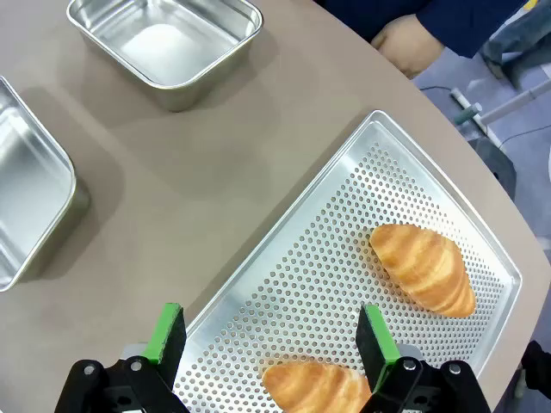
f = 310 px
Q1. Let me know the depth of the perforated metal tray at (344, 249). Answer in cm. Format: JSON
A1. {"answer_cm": 27.9}

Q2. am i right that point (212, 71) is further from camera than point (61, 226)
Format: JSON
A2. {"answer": true}

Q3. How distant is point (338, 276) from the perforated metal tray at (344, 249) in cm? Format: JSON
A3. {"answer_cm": 2.5}

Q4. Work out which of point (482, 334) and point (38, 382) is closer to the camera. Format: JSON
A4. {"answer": "point (38, 382)"}

